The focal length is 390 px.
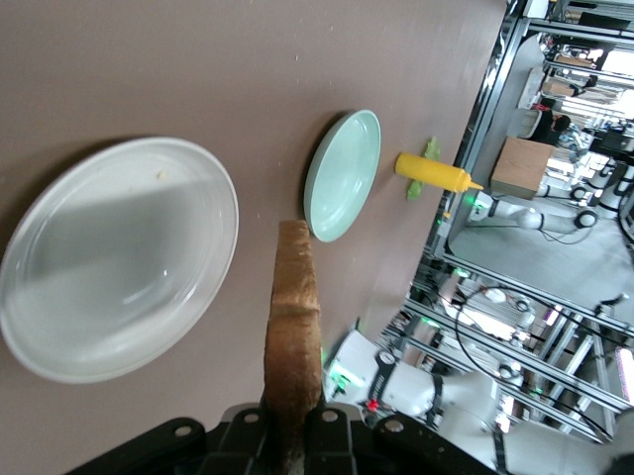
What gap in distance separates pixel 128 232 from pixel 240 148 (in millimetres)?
139

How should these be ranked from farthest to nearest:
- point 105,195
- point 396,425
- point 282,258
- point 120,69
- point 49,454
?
1. point 49,454
2. point 105,195
3. point 120,69
4. point 282,258
5. point 396,425

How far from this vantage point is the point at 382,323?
143.4 centimetres

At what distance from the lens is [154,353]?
13.85 inches

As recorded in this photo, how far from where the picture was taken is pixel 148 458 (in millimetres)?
97

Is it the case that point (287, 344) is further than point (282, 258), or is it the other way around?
point (282, 258)

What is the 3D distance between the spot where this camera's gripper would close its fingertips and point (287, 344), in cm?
5.7

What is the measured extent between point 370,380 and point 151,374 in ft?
2.187

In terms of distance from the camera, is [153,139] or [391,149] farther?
[391,149]

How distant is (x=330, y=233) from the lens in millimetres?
619

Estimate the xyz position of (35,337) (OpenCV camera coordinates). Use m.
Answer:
(-0.195, 0.066, 0.260)

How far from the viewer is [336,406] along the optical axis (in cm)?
12.4

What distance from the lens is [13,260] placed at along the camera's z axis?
22.5 centimetres

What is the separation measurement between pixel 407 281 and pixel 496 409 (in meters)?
0.680

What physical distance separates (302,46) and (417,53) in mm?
376

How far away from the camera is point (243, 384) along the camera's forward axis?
0.597 meters

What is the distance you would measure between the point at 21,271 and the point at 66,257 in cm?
3.2

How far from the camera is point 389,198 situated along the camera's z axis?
902 mm

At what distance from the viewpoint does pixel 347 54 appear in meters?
0.493

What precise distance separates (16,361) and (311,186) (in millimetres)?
348

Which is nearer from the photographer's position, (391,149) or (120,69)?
(120,69)

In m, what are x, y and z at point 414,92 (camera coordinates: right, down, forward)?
(0.189, -0.300, 0.768)

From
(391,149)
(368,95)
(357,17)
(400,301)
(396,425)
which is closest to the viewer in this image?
(396,425)

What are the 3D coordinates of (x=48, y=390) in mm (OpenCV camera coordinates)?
(-214, 117, 300)

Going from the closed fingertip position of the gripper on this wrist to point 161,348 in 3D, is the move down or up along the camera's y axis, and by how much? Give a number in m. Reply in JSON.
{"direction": "down", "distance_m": 0.038}

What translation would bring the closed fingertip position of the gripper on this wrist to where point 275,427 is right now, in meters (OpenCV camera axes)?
(-0.003, -0.005, -0.046)

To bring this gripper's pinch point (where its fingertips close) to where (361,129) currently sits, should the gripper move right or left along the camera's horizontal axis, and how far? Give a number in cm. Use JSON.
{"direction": "right", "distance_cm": 7.2}
